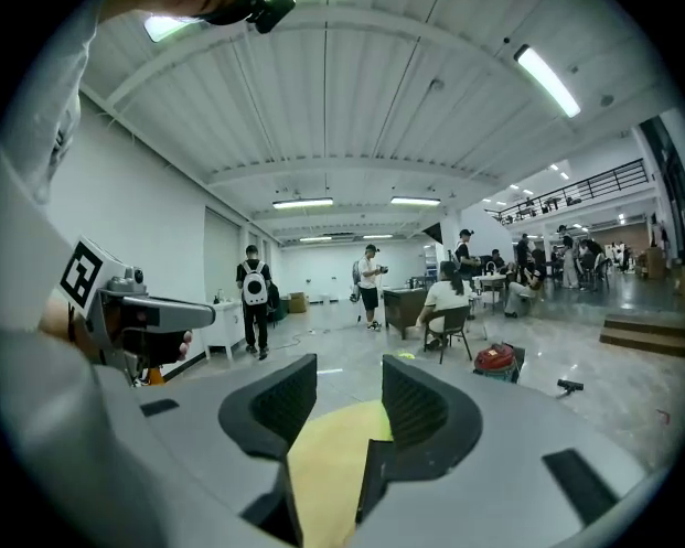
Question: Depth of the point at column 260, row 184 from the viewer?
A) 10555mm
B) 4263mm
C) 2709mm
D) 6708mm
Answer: C

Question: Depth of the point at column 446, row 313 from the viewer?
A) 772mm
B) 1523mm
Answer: B

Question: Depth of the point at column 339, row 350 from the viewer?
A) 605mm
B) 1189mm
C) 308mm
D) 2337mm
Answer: D

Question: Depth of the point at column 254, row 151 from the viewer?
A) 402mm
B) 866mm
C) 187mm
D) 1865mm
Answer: D

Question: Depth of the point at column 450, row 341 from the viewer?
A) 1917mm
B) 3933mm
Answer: A

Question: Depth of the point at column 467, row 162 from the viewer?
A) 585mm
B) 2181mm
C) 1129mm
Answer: B

